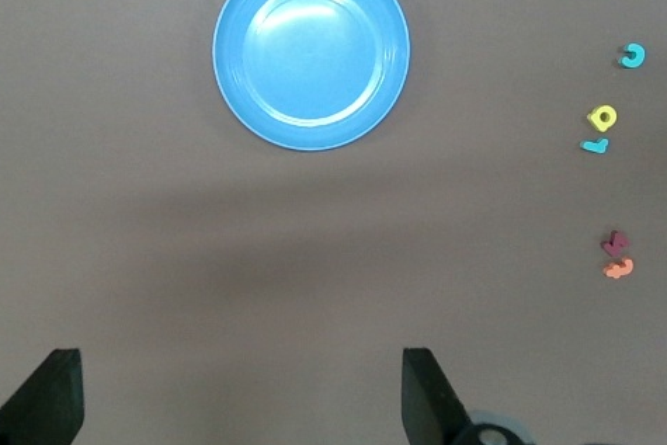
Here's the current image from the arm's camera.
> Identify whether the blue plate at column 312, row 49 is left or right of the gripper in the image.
Right
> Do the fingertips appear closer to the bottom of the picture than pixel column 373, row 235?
Yes
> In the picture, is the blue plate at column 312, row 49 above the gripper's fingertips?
Yes
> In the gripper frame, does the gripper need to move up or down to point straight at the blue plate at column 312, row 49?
Up
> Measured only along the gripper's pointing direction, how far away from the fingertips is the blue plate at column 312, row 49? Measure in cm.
41.2 centimetres
